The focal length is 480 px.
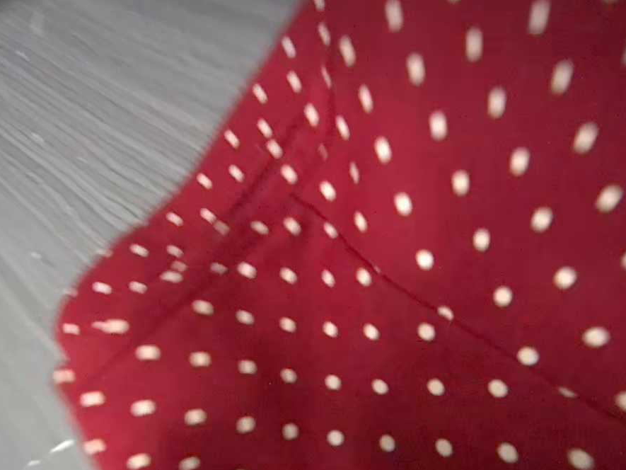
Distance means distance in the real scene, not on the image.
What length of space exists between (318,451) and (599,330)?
0.070 meters

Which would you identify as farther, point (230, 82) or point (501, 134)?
point (230, 82)

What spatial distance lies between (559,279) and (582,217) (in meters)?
0.014

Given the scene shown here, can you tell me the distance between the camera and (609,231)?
12.2cm

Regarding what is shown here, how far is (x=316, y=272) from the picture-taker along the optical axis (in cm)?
14.5

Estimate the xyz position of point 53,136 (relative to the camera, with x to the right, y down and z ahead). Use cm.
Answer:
(-12.5, -4.5, 20.9)

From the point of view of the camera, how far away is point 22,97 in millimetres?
224

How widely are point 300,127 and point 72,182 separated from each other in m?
0.112

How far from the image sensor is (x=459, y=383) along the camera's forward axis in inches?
5.05

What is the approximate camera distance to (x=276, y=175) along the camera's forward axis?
6.08 inches

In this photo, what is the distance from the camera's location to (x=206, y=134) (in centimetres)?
17.9

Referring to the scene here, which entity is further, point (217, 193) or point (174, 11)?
point (174, 11)

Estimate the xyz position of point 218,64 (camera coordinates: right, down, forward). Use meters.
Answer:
(-0.039, -0.062, 0.186)

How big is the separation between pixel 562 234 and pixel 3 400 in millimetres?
208

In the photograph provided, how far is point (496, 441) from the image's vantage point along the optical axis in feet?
0.402

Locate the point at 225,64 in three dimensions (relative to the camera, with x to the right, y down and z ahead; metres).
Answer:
(-0.035, -0.062, 0.184)

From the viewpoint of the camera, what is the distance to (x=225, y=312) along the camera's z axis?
14.3 cm

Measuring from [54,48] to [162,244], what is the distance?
0.470 ft

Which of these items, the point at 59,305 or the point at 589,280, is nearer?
the point at 589,280

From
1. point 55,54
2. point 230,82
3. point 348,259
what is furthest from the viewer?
point 55,54

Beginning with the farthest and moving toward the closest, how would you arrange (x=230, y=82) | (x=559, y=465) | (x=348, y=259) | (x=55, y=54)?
(x=55, y=54) → (x=230, y=82) → (x=348, y=259) → (x=559, y=465)

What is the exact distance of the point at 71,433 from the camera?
16.5cm

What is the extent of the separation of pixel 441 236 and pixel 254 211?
5.5cm
